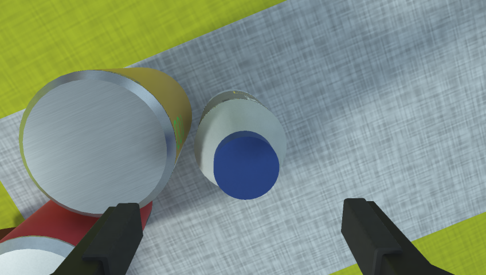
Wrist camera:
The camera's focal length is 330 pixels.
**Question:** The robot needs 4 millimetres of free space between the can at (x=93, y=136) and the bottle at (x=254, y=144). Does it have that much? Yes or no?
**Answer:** yes

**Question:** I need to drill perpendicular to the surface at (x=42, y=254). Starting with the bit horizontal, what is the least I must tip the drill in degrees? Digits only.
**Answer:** 90

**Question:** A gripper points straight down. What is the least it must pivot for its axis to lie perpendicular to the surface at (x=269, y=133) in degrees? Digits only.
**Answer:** 62

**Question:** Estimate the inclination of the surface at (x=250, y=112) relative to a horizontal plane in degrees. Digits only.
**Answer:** 62

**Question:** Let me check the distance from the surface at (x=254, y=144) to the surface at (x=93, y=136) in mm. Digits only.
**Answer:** 76

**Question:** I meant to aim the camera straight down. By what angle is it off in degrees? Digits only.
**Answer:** 14

